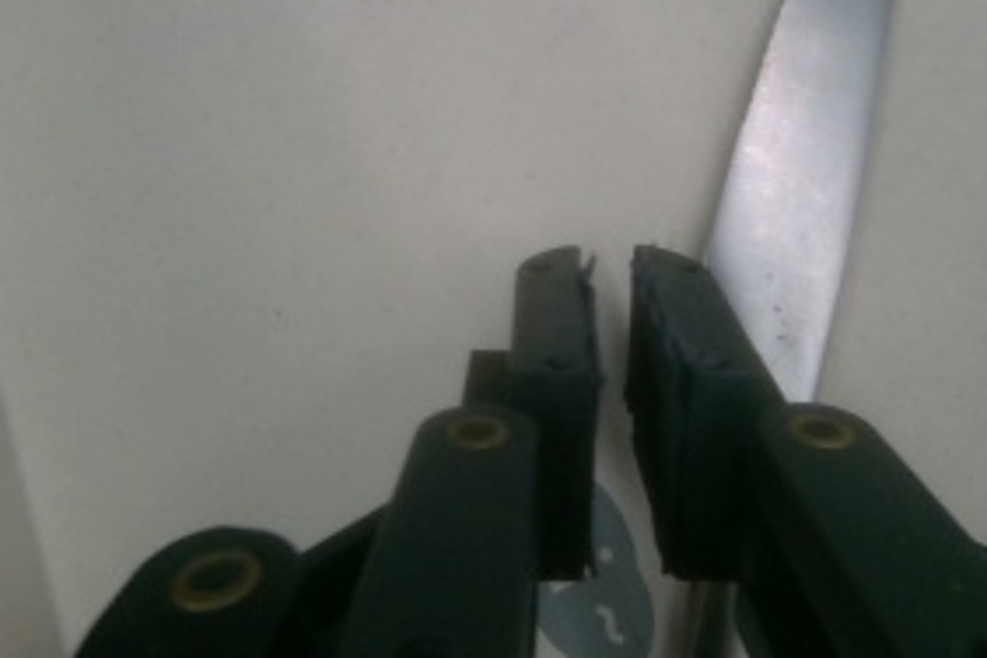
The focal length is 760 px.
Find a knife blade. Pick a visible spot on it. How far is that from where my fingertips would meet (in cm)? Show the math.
Where the fingertips would meet: pixel (597, 299), depth ≈ 11.2 cm
Knife blade: pixel (782, 215), depth ≈ 12.0 cm
Ahead = object depth − fingertip depth = 12.0 − 11.2 = 0.8 cm
Right of the fingertips ≈ 3.0 cm
Down from the fingertips ≈ -1.3 cm
Straight-line distance = √(ahead² + right² + down²) = √(0.8² + 3.0² + (-1.3)²) = 3.4 cm
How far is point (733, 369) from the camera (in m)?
0.073
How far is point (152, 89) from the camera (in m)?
0.131
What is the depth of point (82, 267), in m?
0.126
